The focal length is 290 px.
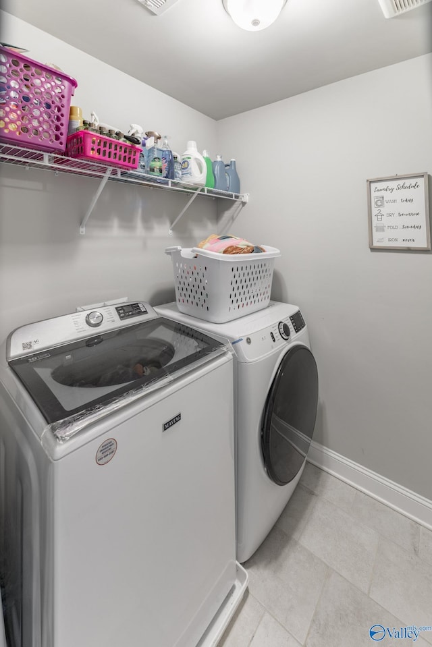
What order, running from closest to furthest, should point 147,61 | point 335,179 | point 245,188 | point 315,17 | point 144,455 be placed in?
1. point 144,455
2. point 315,17
3. point 147,61
4. point 335,179
5. point 245,188

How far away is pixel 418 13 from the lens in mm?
1170

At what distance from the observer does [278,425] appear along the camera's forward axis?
1.41 metres

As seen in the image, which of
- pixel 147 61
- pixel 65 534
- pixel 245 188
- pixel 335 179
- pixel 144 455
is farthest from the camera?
pixel 245 188

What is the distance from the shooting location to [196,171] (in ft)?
5.51

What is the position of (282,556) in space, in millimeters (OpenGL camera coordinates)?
(362, -1273, -1560)

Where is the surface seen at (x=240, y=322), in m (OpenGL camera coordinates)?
(0.13, 0.01, -1.48)

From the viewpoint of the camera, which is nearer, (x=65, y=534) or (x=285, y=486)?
(x=65, y=534)

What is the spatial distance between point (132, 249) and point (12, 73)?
923 mm

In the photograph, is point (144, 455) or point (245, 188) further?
point (245, 188)

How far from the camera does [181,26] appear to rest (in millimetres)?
1255

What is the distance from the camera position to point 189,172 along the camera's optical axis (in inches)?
65.4

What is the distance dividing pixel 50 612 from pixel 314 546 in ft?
4.70

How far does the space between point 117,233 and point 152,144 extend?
0.51 metres

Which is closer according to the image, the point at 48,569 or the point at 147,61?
the point at 48,569

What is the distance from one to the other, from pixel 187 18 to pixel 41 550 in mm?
1953

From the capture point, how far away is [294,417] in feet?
5.11

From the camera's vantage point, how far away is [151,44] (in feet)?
4.46

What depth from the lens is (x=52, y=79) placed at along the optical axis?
1004 mm

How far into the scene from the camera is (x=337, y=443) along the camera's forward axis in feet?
6.67

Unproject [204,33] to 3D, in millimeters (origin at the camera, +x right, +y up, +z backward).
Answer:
(-53, 1314, -1296)

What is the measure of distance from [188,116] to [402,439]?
8.34 ft

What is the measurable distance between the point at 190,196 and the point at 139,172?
0.65 meters
